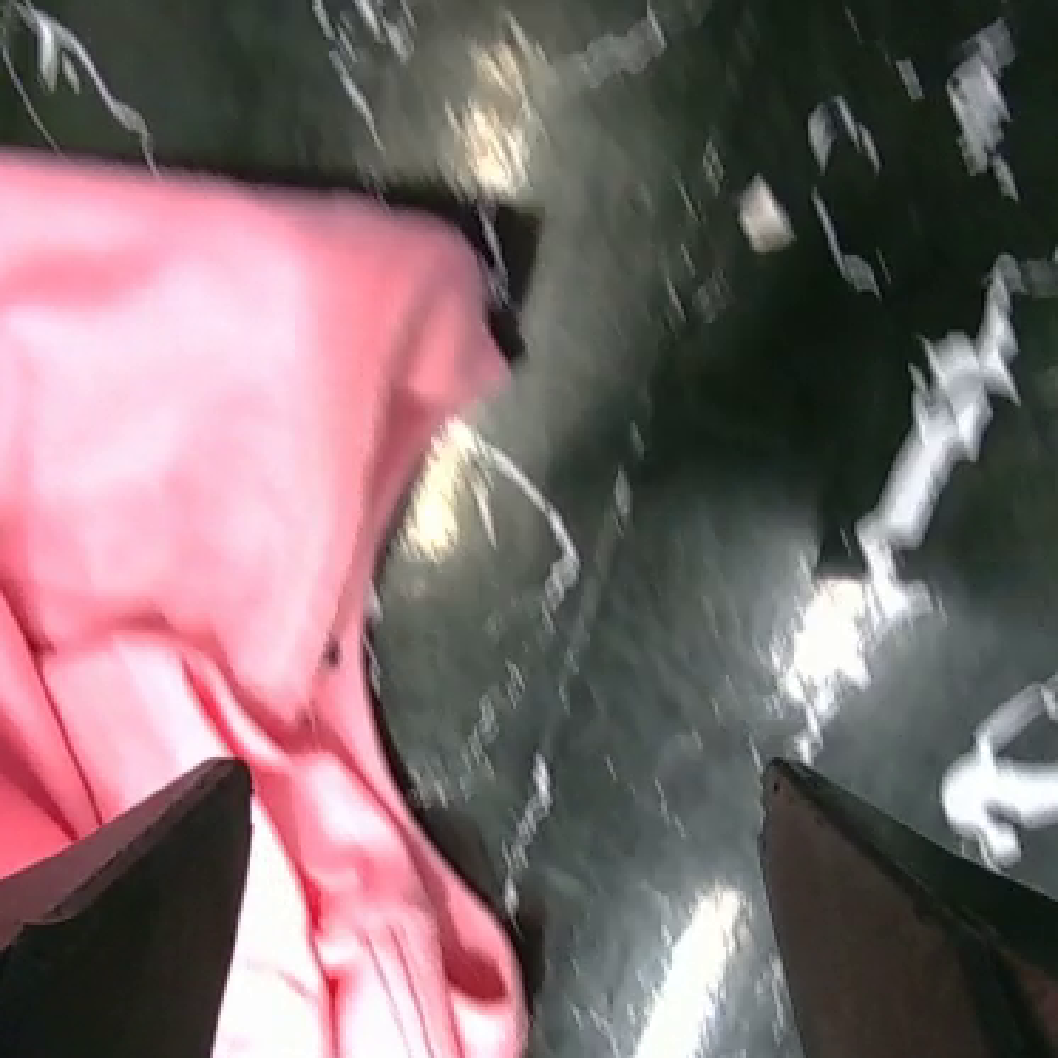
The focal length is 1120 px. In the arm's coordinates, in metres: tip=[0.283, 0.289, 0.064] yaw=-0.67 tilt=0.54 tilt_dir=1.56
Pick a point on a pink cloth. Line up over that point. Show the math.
Pink cloth: at (4, 460)
Going straight down, the gripper lands at: (605, 626)
Error right in the image ≈ -0.110 m
Error up in the image ≈ 0.024 m
Image right, in the arm's axes = (cos(yaw), sin(yaw)) = (cos(-0.67), sin(-0.67)) = (0.784, -0.621)
Image up, in the arm's axes = (-sin(yaw), cos(yaw)) = (0.621, 0.784)
Move = error right * image right + error up * image up = -0.110 * (0.784, -0.621) + 0.024 * (0.621, 0.784) = (-0.071, 0.087) m
Target = tip + move = (0.283, 0.289) + (-0.071, 0.087) = (0.212, 0.376) m
Distance to move = sqrt((-0.071)^2 + 0.087^2) = 0.112 m
Lined up before the move (within 0.02 m)? 0.112 >= 0.02, so no
